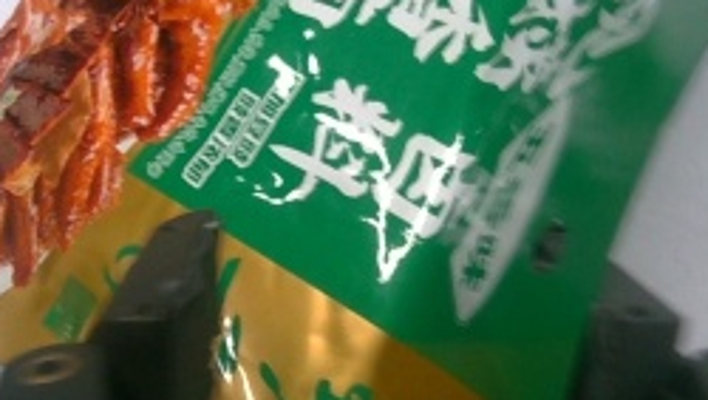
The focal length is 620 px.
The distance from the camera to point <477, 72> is 14 centimetres.
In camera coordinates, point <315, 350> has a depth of 12 centimetres.
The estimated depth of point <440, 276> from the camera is 12 centimetres.
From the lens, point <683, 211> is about 12 centimetres away.
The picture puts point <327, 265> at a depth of 13 centimetres.
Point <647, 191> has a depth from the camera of 13 centimetres.
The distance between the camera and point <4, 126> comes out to 17 centimetres.
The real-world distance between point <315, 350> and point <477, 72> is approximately 7 centimetres.
